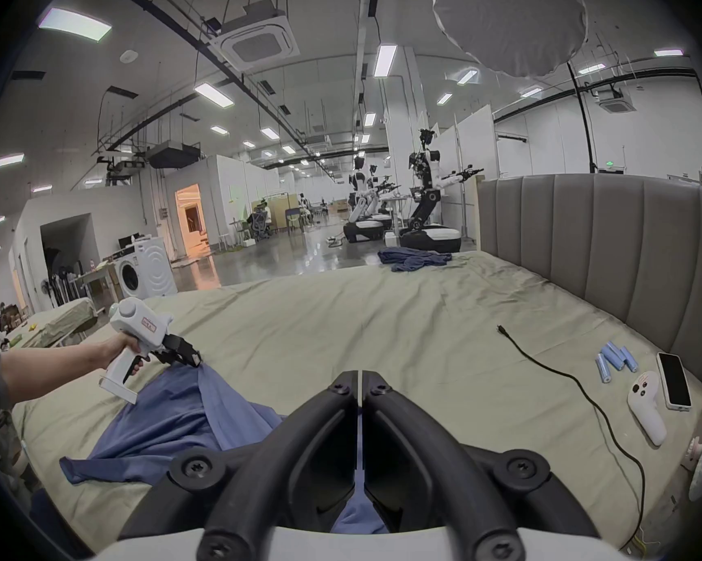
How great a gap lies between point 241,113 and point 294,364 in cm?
840.3

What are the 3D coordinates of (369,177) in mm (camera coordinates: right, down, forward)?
(371, -2128, 4465)

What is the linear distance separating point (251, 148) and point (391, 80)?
5196mm

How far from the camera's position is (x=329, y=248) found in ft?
13.563

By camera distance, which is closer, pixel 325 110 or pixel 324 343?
pixel 324 343

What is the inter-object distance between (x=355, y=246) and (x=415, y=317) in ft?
11.651

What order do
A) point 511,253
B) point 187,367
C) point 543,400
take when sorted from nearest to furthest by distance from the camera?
point 543,400
point 187,367
point 511,253

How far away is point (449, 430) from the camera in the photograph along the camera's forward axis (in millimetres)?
251

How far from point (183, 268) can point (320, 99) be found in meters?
6.800

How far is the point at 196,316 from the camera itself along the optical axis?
0.725 m

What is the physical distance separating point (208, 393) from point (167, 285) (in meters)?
3.124

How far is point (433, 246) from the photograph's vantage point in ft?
7.995

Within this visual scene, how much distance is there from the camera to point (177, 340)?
415mm

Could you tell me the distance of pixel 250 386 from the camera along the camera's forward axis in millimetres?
382

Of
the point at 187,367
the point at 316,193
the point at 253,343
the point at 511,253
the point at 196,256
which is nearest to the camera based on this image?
the point at 187,367

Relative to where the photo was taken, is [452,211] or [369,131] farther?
[369,131]

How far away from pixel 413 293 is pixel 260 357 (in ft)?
1.525

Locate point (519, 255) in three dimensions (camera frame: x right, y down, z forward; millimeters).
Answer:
(644, -95, 727)

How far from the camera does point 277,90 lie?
5568 mm

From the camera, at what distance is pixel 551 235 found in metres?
0.542

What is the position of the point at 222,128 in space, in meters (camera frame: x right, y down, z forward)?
(-4.456, -5.193, 6.038)

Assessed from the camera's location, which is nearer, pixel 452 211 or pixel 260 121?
pixel 452 211

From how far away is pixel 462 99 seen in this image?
19.587 feet
